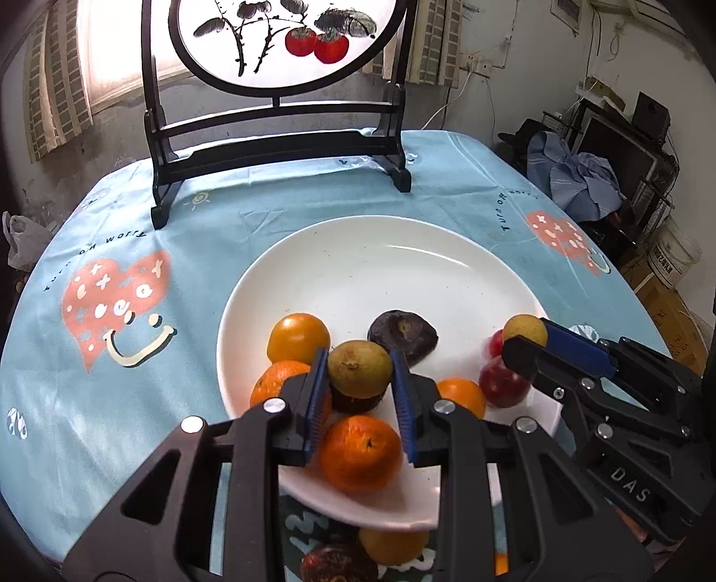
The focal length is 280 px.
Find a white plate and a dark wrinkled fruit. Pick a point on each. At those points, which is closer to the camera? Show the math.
White plate: pixel (344, 271), depth ≈ 24.3 cm
Dark wrinkled fruit: pixel (406, 332), depth ≈ 18.2 cm
Comparison: 18.2 < 24.3
Closer: dark wrinkled fruit
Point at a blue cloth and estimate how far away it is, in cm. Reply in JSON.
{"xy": [580, 182], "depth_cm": 73.2}
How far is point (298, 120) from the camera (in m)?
0.857
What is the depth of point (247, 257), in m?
0.252
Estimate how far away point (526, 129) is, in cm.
86.9
